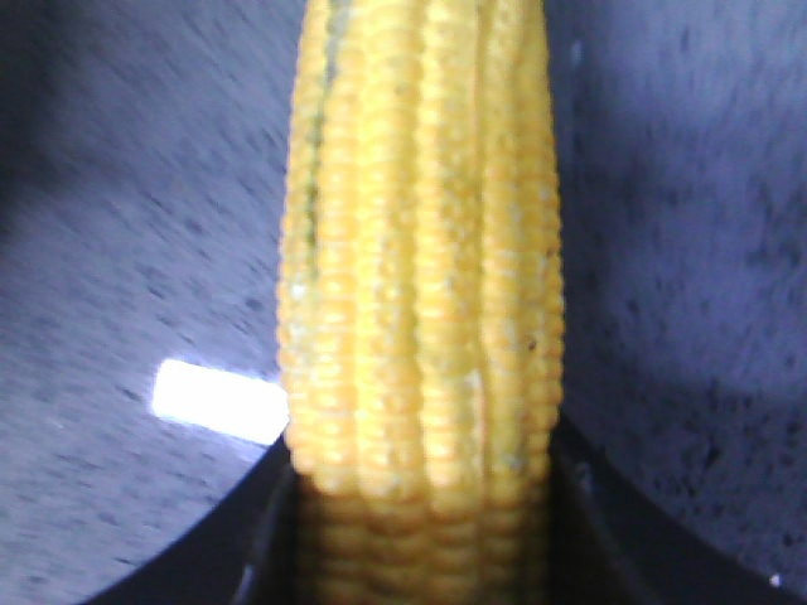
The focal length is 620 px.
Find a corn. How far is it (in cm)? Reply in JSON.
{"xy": [421, 286], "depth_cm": 8.7}
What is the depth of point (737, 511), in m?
0.139
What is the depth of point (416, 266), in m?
0.087
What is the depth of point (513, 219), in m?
0.091
